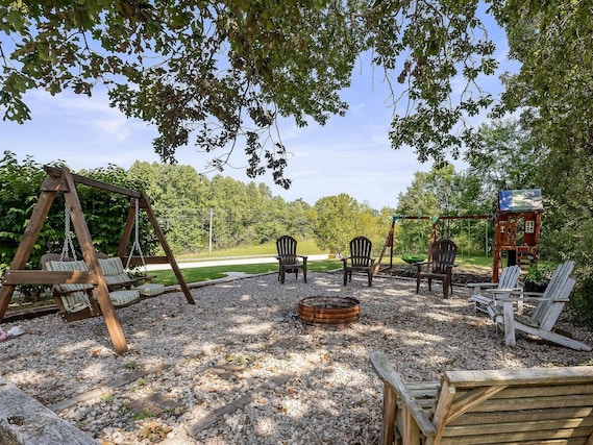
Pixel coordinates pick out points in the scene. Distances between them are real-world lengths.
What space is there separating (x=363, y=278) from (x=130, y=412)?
6.50 metres

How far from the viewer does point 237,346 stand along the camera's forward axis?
352cm

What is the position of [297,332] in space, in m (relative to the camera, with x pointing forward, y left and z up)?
(3.98, -0.01, -1.32)

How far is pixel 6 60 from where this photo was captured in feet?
7.35

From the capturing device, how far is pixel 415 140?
622cm

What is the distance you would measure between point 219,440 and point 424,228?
14.5 meters

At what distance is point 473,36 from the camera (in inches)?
150

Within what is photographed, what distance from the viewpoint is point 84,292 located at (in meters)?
3.87

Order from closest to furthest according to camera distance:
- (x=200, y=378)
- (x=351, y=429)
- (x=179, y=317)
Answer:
(x=351, y=429), (x=200, y=378), (x=179, y=317)

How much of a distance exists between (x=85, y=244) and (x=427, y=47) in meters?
3.75

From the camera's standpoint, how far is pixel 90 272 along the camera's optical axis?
3.38 m

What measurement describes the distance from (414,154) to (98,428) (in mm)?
6135

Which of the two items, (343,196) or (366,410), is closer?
(366,410)

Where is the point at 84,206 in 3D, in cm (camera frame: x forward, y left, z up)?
(560, 353, 26)

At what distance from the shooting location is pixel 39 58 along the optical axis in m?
2.41

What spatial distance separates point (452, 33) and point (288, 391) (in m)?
4.85

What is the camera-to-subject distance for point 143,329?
4.08 m

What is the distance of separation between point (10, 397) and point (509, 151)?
18680 millimetres

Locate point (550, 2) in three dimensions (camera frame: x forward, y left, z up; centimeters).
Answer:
(264, -203, 176)

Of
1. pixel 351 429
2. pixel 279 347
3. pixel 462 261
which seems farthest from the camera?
pixel 462 261

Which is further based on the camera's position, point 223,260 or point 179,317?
point 223,260

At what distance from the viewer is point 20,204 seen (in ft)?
16.1

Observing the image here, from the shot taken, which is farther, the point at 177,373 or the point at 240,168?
the point at 240,168
